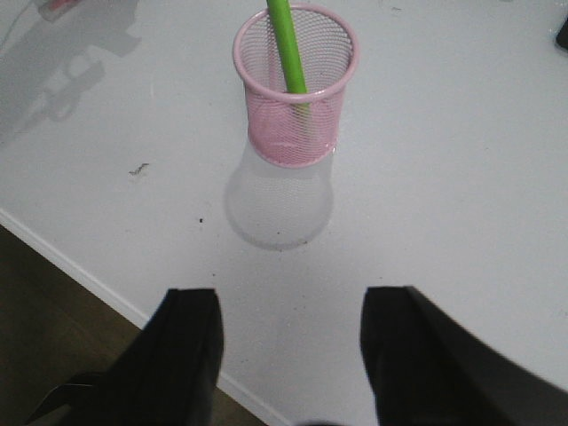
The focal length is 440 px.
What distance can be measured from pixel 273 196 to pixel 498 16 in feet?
1.029

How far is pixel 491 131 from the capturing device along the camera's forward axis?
40.0cm

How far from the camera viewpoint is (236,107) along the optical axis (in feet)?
1.354

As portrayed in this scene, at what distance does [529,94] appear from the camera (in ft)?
1.371

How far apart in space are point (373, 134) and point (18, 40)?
14.58 inches

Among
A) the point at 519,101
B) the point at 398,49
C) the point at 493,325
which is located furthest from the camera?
the point at 398,49

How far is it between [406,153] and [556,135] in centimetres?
13.7

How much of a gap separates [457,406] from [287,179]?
310 millimetres

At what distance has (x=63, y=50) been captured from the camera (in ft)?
1.455

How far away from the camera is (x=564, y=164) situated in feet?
1.265

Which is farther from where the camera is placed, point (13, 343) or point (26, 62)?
point (13, 343)

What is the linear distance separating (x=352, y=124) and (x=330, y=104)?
0.304 ft

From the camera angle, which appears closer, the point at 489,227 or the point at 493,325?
the point at 493,325

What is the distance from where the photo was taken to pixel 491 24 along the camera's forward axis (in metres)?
0.457

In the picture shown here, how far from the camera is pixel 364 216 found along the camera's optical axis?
14.36 inches

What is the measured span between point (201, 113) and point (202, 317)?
334 mm

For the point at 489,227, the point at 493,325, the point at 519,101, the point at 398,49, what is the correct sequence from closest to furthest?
the point at 493,325
the point at 489,227
the point at 519,101
the point at 398,49

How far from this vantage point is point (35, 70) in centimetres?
43.2

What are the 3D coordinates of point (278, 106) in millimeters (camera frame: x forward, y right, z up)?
(308, -2, 68)

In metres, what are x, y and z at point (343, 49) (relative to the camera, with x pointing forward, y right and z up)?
(0.329, 0.047, 0.115)

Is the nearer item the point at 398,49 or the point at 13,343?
the point at 398,49

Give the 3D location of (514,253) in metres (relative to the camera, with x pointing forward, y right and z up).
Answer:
(0.351, 0.185, -0.040)

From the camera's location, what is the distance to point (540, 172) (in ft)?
1.253
